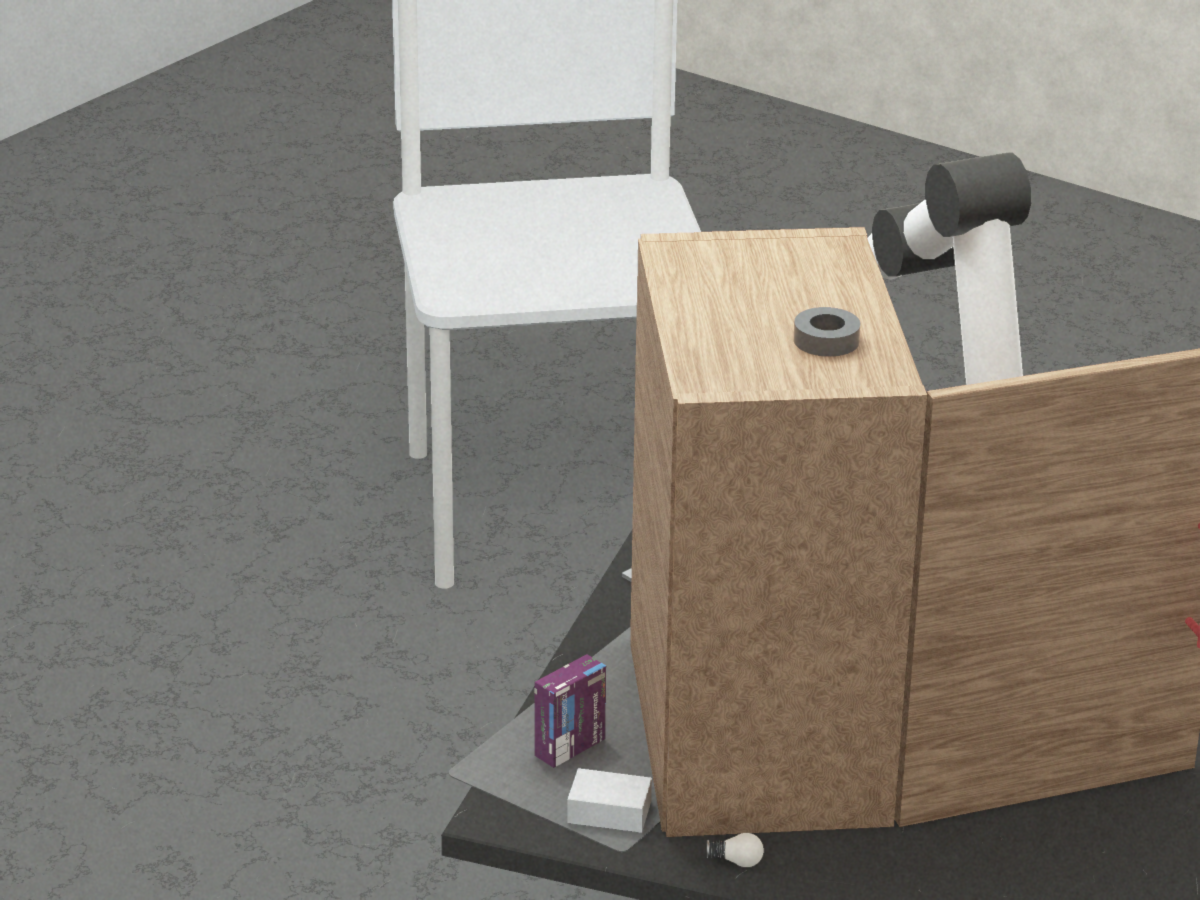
The image puts the box at column 570, row 710 at a depth of two hundred eighty-four centimetres.
The range from the camera to the bulb at column 738, row 849 is two hundred seventy-one centimetres.
Relative to the camera, point column 83, row 837 sits at a depth of three hundred seventy-seven centimetres.
The distance between the lens and point column 844, row 301 is two hundred sixty-nine centimetres.
